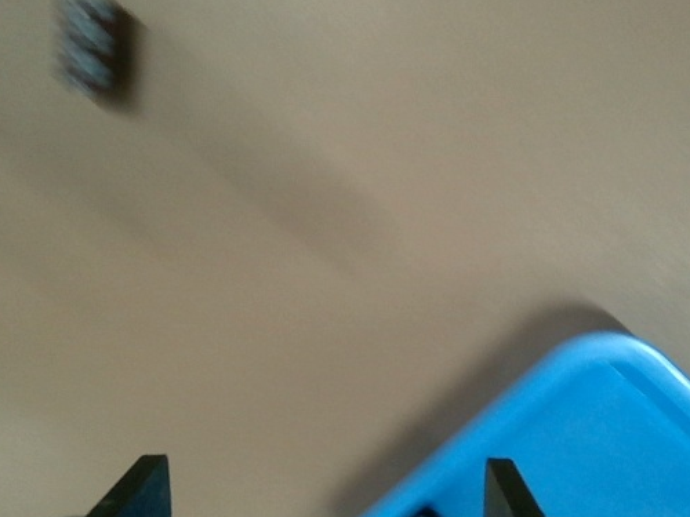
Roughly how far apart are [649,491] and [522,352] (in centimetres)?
11.3

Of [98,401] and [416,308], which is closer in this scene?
[416,308]

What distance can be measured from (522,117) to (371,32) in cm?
8.8

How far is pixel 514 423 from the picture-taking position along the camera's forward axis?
303 millimetres

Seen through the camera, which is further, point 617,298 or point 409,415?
point 409,415

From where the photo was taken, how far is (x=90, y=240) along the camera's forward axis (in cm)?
33.1

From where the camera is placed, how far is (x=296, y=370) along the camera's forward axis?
1.070 ft

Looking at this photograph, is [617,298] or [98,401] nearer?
[617,298]

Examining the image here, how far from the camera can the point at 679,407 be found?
0.266 meters

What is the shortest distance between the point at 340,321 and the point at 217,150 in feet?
0.393

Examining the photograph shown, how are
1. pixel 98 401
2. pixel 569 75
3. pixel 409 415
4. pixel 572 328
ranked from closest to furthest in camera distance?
pixel 569 75 < pixel 572 328 < pixel 409 415 < pixel 98 401

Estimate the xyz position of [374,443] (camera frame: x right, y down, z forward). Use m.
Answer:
(0.019, 0.115, 0.327)

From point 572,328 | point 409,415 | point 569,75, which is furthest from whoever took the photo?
point 409,415

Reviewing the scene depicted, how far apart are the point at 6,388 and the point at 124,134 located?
0.197 metres

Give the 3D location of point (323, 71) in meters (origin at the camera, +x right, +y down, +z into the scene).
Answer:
(-0.011, -0.099, 0.287)

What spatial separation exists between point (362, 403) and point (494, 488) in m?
0.193

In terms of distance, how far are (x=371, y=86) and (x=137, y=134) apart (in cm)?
13.7

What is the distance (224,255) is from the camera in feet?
1.044

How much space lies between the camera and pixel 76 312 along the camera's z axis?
34.3 cm

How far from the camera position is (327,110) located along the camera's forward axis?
0.290 meters

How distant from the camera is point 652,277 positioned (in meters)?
0.278

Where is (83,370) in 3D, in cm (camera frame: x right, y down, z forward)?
(-17.2, 7.4, 35.1)

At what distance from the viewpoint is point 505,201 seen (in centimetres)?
28.4
